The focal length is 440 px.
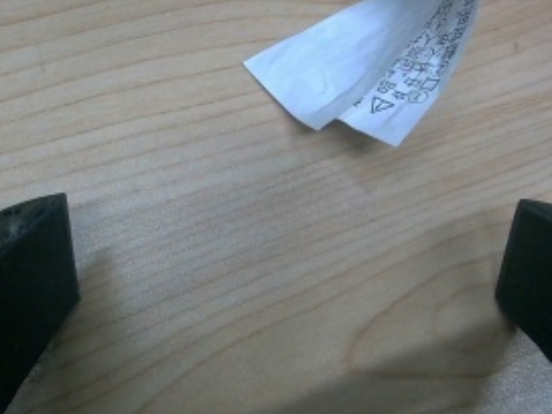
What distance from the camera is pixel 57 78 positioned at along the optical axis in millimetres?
116

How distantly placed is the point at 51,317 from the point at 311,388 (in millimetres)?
52

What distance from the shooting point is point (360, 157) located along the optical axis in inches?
4.44

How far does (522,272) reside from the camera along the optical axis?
0.077m

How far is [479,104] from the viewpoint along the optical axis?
0.122m

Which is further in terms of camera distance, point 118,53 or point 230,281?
point 118,53

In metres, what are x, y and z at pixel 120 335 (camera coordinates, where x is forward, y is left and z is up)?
(0.091, 0.033, -0.027)

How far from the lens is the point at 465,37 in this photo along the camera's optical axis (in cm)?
10.7

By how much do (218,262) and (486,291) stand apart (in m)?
0.060

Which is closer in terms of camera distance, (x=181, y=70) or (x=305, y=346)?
(x=305, y=346)

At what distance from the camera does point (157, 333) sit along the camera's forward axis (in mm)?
92

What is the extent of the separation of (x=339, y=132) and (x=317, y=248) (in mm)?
32

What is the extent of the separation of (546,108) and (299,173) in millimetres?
71

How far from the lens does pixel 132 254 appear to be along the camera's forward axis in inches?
3.88

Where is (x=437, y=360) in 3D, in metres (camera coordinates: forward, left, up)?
(0.094, -0.033, -0.032)

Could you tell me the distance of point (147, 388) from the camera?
0.288 feet

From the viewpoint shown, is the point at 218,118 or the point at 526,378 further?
the point at 218,118

